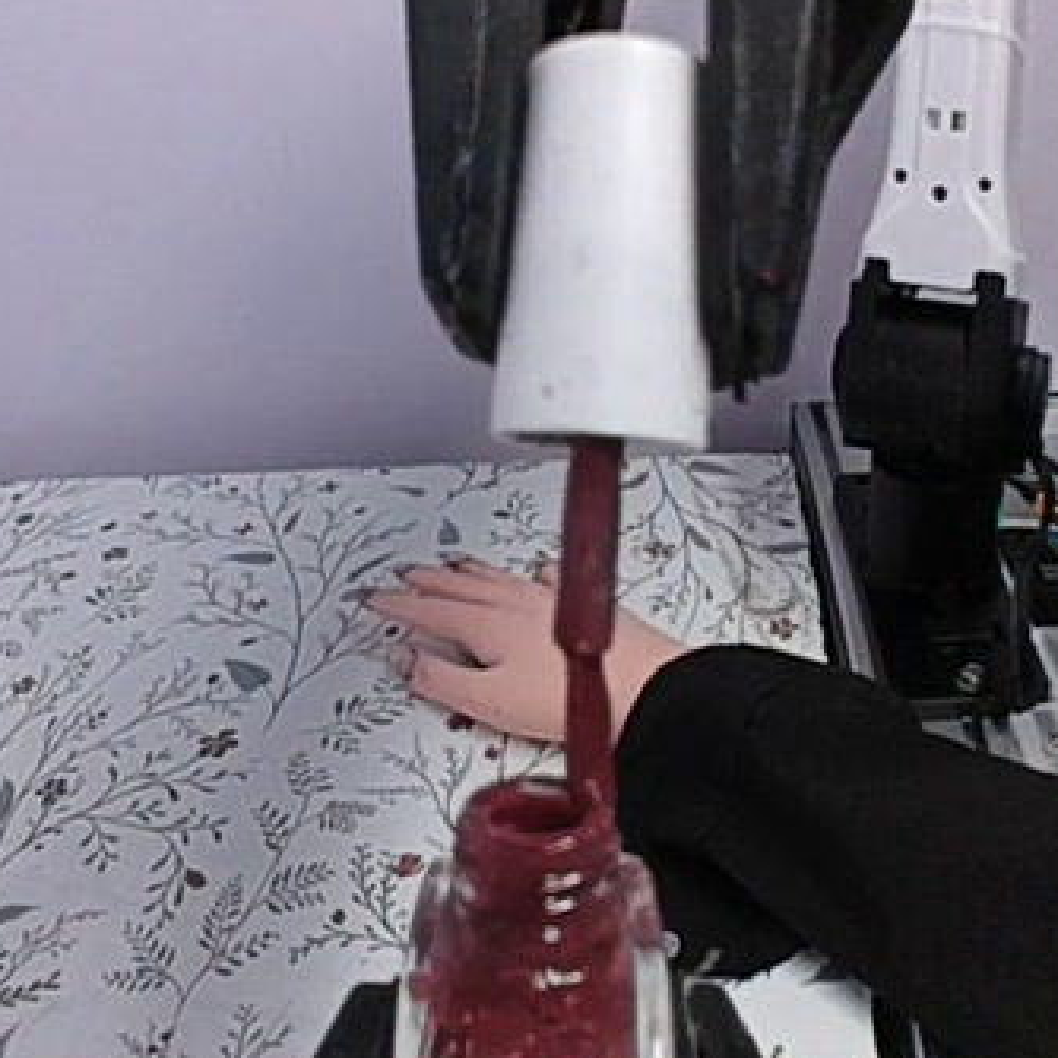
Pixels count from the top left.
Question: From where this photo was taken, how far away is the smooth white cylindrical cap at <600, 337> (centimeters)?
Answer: ~7.4 centimeters.

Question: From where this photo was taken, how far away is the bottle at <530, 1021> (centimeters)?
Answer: ~7.0 centimeters.

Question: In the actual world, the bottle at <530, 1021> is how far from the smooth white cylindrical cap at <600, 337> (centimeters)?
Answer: ~4.9 centimeters.

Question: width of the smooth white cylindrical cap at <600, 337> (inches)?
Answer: ~0.5 inches.

